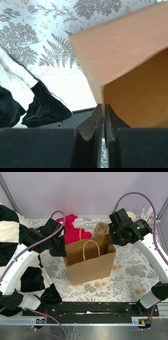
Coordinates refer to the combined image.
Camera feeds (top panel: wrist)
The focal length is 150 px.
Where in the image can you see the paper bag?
(140,52)

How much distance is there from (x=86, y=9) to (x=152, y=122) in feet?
1.01

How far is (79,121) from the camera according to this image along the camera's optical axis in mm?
475

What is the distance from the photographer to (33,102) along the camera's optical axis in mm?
398

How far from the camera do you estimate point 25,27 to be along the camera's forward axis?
1.231ft

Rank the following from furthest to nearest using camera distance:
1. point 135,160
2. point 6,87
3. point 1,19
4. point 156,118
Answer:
point 1,19 > point 6,87 > point 156,118 > point 135,160

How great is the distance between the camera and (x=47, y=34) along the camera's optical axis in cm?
38.5

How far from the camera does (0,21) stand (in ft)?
1.20

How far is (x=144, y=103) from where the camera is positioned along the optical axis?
0.761 feet

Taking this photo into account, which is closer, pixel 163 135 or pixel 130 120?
pixel 163 135

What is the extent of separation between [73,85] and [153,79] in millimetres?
227

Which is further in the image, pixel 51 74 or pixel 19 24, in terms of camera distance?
pixel 51 74

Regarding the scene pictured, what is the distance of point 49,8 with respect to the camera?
365 millimetres

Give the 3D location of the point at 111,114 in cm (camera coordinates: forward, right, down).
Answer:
(10.5, 1.9, 2.2)

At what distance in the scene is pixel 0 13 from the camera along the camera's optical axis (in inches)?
14.22

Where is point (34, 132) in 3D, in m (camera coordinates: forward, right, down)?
(0.036, -0.011, 0.011)

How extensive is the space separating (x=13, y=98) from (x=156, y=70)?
0.32 metres

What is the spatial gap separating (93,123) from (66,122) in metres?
0.39
